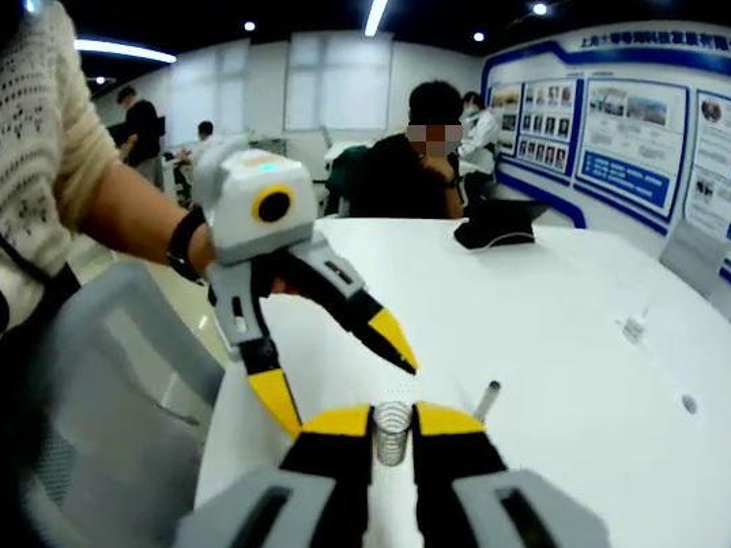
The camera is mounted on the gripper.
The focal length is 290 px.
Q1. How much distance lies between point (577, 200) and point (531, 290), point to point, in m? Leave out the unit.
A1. 2.575

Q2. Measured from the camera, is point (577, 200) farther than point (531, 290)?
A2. Yes.

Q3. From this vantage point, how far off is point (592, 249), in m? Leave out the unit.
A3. 0.637

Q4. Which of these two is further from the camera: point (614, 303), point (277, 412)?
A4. point (614, 303)

